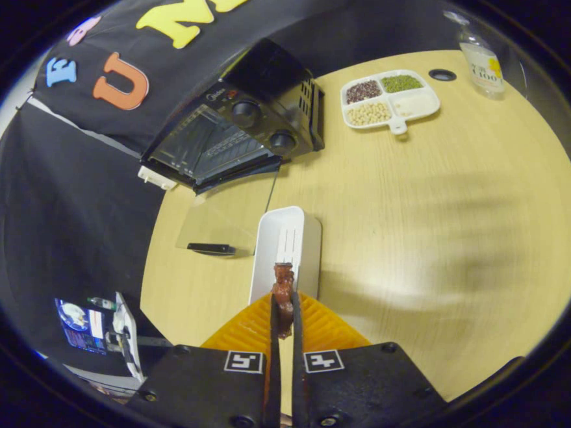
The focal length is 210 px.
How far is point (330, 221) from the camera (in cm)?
26.3
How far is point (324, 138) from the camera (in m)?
0.331
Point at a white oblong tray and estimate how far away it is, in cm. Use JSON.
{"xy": [301, 236], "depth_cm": 22.0}
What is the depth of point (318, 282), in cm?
23.7
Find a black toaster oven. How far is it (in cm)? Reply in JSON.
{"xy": [248, 125], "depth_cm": 25.0}
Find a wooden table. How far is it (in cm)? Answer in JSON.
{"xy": [436, 236], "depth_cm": 17.7}
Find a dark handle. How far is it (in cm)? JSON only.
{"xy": [210, 249], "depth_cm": 31.6}
